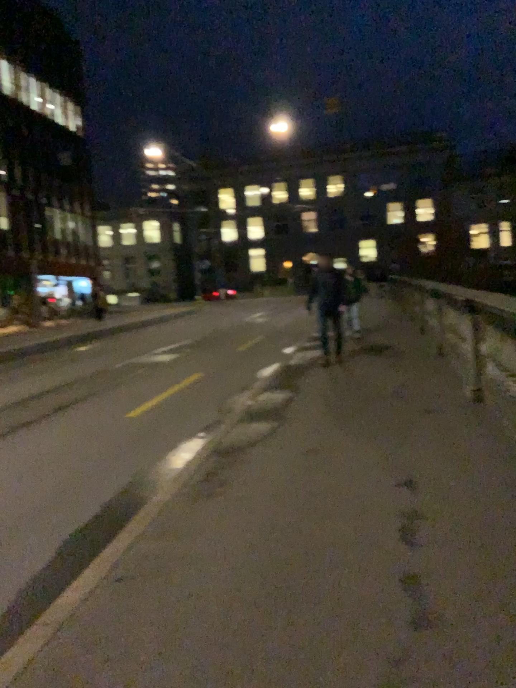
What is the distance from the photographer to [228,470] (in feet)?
15.5

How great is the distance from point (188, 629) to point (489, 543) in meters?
1.58

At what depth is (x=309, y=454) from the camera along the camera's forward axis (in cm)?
490

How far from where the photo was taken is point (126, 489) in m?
4.70

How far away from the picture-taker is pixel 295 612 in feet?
8.49

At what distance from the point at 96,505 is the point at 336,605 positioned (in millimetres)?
2408

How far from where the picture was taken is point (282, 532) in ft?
11.2

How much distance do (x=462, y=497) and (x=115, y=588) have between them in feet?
6.94

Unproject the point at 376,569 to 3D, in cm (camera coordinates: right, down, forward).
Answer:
(59, 116, 286)

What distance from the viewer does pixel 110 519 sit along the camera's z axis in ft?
13.4

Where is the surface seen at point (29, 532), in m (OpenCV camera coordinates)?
(-1.58, 1.36, 4.02)

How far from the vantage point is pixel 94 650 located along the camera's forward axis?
2.48m

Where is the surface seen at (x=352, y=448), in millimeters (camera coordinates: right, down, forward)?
(808, 954, 4895)

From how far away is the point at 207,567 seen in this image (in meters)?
3.09

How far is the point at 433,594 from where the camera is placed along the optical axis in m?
2.59
